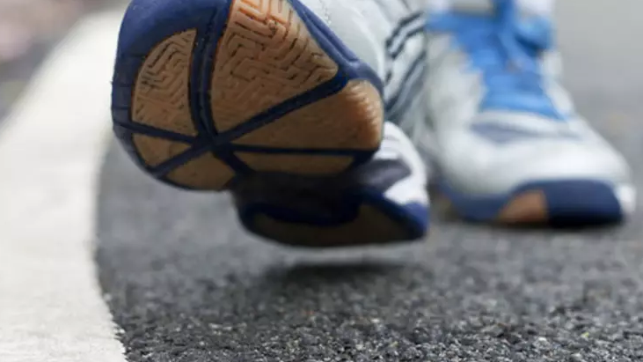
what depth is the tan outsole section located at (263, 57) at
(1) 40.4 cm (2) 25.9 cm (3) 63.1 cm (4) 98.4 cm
3
